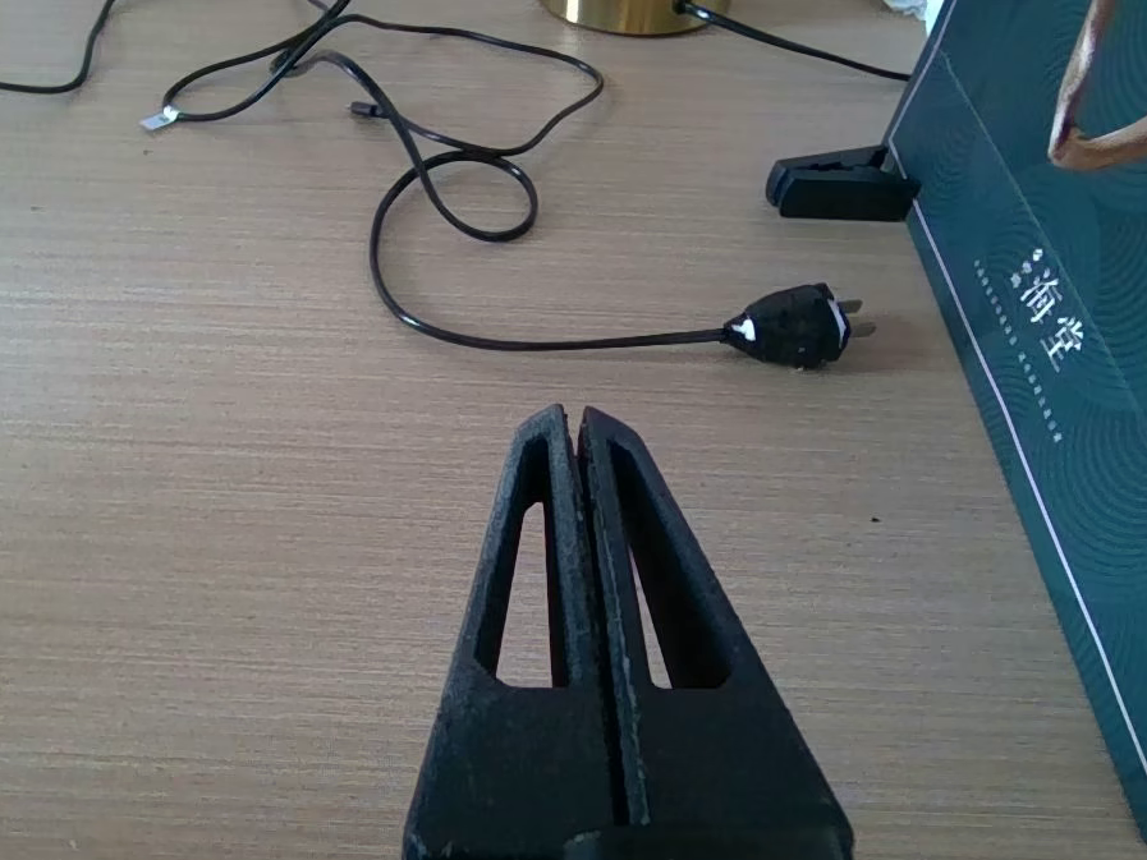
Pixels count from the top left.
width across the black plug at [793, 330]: 0.034 meters
